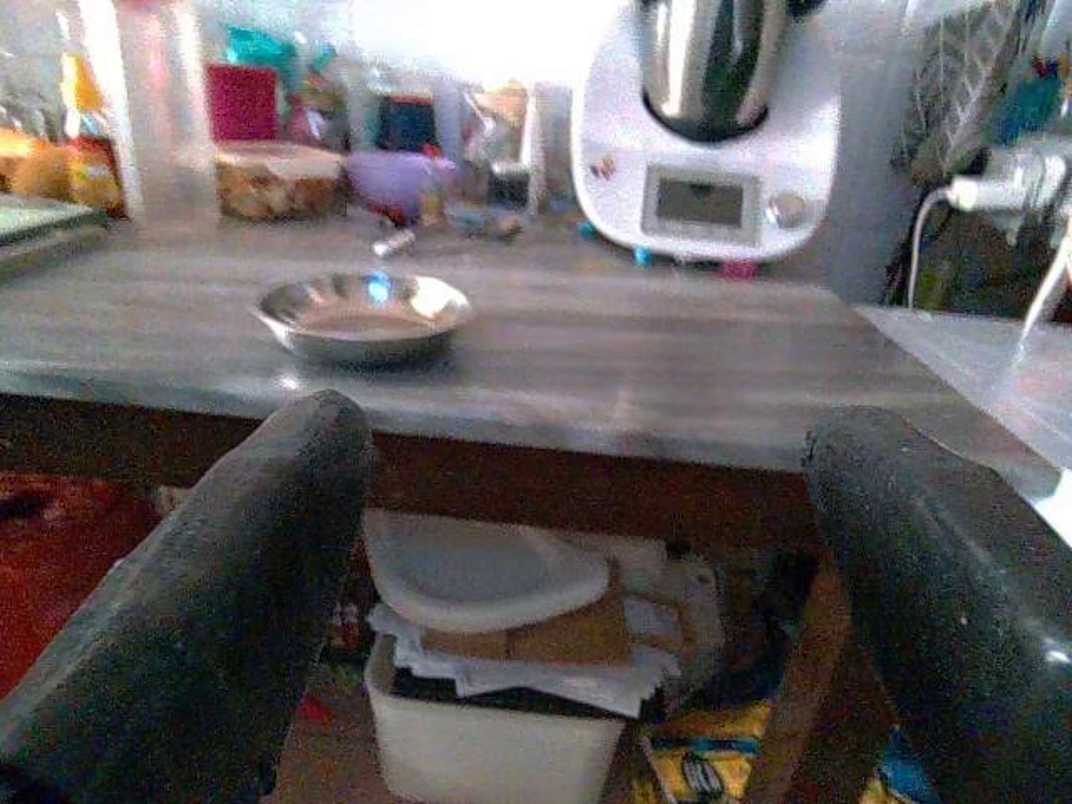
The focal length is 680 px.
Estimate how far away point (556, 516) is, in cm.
39.5
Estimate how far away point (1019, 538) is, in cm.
6.5
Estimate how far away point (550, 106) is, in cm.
93.3
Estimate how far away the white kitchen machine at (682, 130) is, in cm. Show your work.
Physical size: about 28.4 cm
Endpoints: (572, 130), (838, 130)
Size in the image = 838 - 572 = 266 px
Depth = focal length * physical size / size in the image = 680 * 28.4 / 266 = 72.6 cm
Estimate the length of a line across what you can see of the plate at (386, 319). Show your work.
Physical size: about 12.6 cm
Endpoints: (260, 319), (469, 319)
Size in the image = 469 - 260 = 209 px
